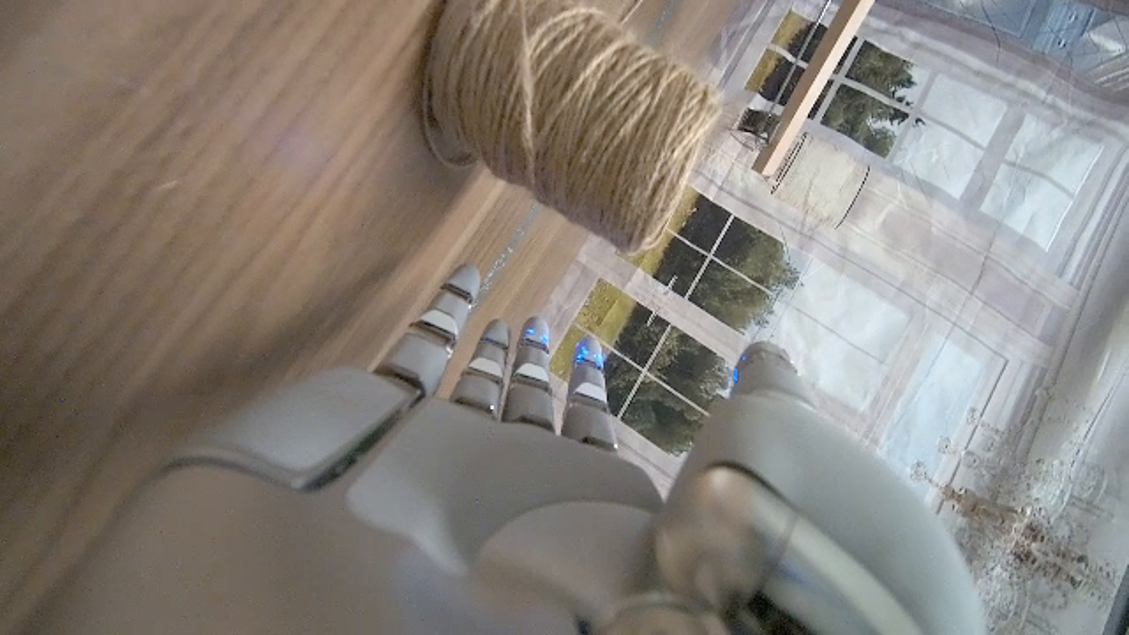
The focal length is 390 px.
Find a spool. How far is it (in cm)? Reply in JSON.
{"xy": [568, 110], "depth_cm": 13.5}
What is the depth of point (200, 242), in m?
0.113
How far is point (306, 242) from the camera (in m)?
0.146
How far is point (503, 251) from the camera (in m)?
0.324
